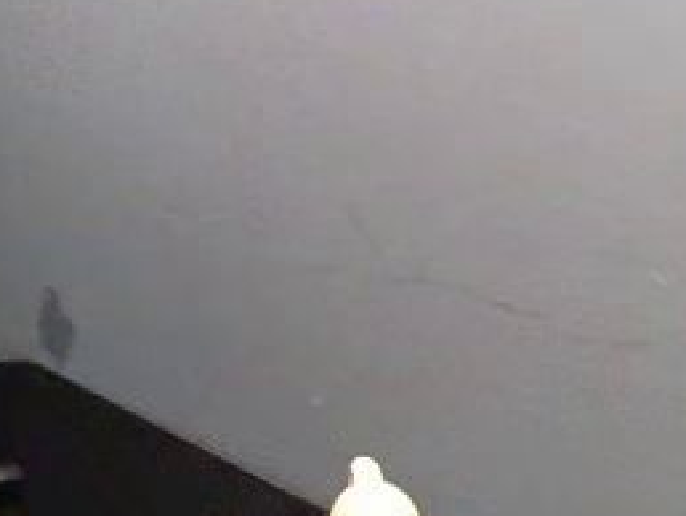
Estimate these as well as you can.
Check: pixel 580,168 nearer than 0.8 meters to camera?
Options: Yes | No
Yes
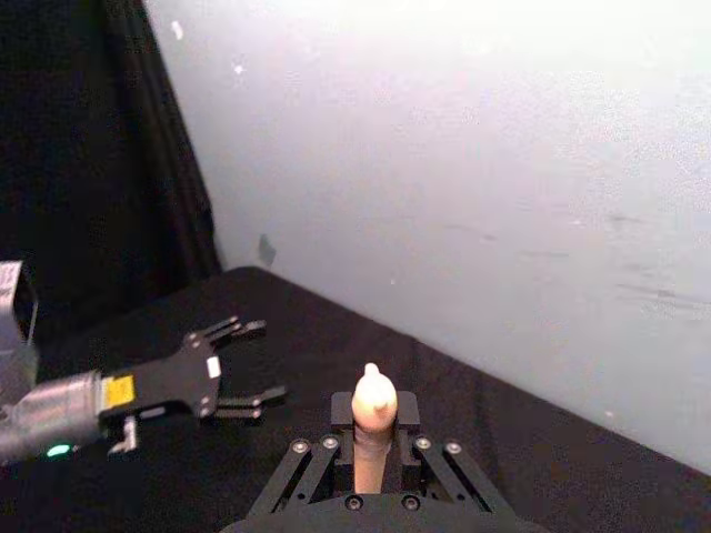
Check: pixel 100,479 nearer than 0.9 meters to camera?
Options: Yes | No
Yes
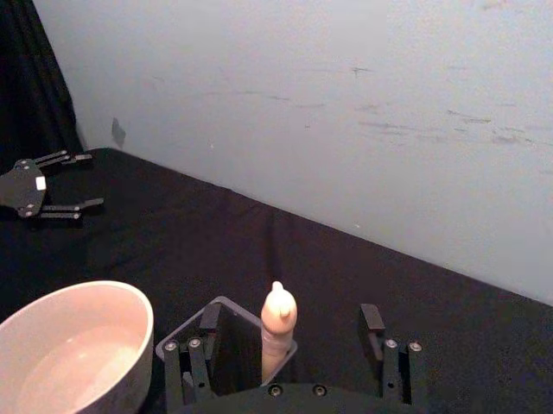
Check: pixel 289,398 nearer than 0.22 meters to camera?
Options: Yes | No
Yes
